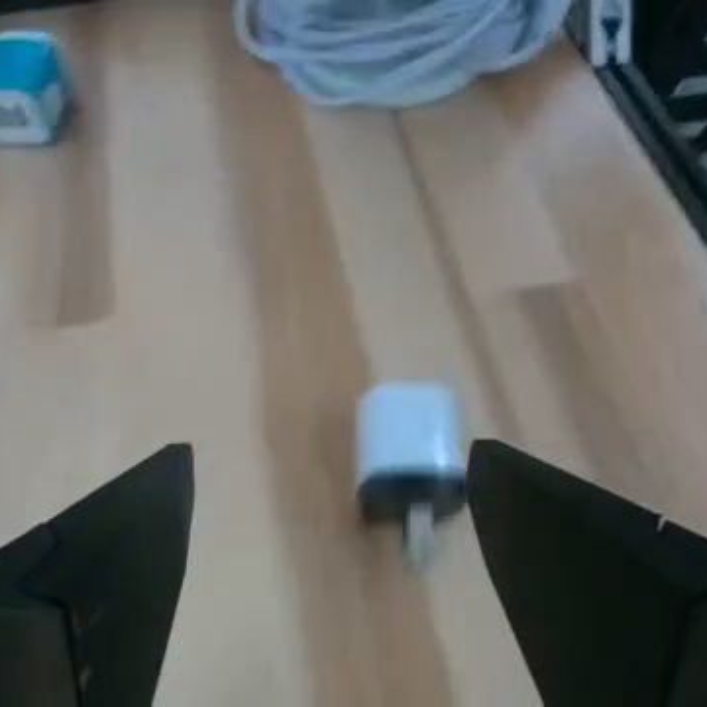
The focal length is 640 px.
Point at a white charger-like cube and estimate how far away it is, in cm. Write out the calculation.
Pixel: (407, 440)
Edges: (410, 381), (410, 564)
Span in the image = 564 - 381 = 183 px
Real span ≈ 5.5 cm
Distance = focal length · real span / span in the image = 640 · 5.5 / 183 = 19.2 cm
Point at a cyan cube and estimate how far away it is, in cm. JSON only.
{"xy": [16, 89], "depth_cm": 27.1}
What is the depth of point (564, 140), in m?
0.281
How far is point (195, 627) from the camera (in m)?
0.184
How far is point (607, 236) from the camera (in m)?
0.252
